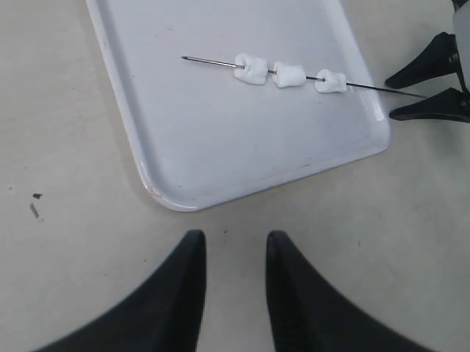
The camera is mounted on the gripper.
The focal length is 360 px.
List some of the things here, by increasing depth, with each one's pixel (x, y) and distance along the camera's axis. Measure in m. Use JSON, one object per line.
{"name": "white tray", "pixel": [200, 136], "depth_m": 0.262}
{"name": "white marshmallow", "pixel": [255, 72], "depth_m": 0.304}
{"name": "white marshmallow", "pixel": [286, 75], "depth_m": 0.319}
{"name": "white marshmallow", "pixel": [334, 82], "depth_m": 0.348}

